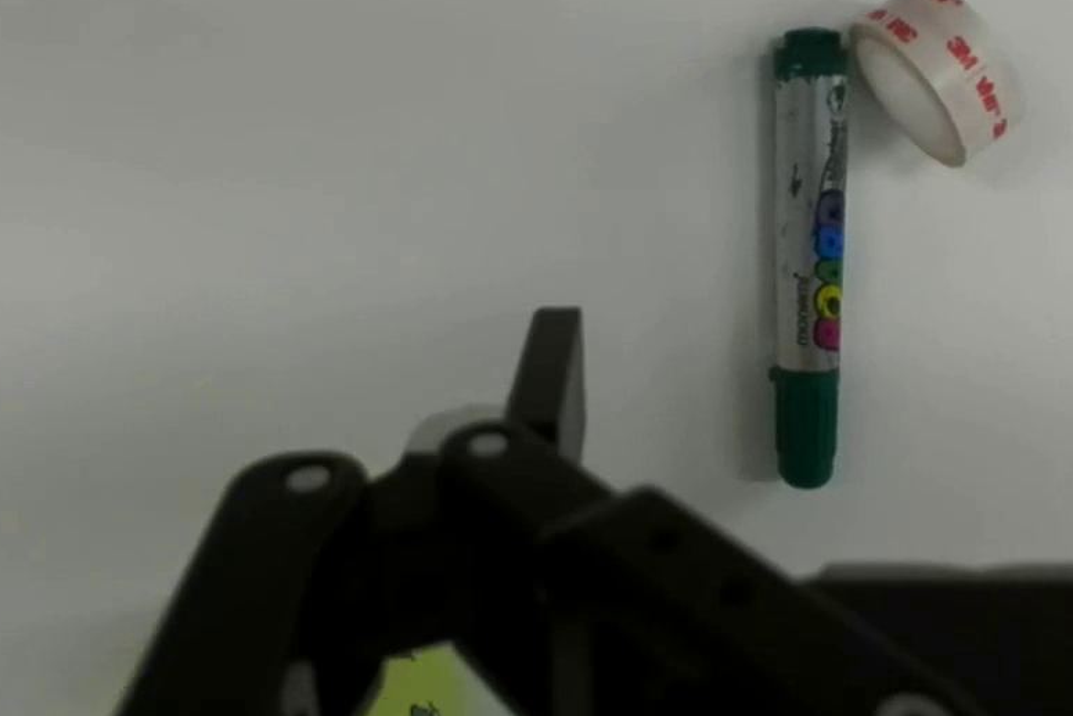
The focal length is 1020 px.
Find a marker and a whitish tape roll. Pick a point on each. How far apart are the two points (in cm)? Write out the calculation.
Marker: at (810, 68), depth ≈ 24.7 cm
Whitish tape roll: at (933, 68), depth ≈ 22.9 cm
Gap in the image plane ≈ 2.5 cm
Depth gap = 24.7 - 22.9 = 1.8 cm
Total distance = sqrt(gap in the image plane^2 + depth gap^2) = sqrt(2.5^2 + 1.8^2) = 3.1 cm
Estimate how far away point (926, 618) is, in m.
0.091
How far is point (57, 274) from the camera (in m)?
0.247
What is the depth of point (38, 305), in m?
0.247
